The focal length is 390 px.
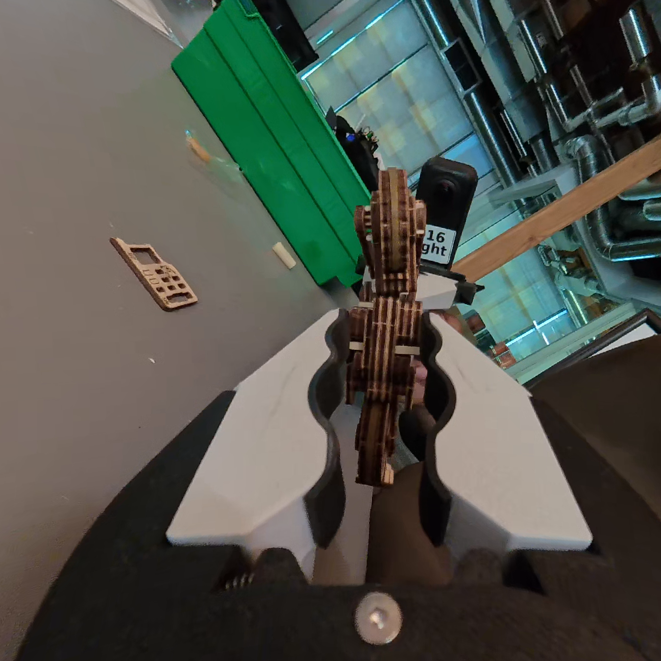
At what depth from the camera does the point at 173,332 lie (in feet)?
0.637

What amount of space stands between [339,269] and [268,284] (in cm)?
13.5

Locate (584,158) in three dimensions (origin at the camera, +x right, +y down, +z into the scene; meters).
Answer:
(2.297, -1.548, 3.321)

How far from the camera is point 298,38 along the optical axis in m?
2.784

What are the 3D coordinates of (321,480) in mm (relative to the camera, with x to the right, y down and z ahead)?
(-1, 28, 72)

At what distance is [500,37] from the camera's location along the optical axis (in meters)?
4.186

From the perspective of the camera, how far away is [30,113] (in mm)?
200

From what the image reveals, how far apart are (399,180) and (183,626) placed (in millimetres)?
132

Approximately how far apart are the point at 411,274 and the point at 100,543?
0.365 feet

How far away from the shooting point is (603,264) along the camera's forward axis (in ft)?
11.664

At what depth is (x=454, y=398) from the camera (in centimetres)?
8.8

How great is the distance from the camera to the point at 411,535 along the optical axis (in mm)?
231

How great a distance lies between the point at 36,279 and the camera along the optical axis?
14.9cm

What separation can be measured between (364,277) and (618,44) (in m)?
4.204

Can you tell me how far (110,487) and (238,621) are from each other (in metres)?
0.092

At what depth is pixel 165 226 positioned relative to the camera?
244mm

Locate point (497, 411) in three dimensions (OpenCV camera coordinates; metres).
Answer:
(0.038, 0.018, 0.083)

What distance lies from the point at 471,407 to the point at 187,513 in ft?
0.195
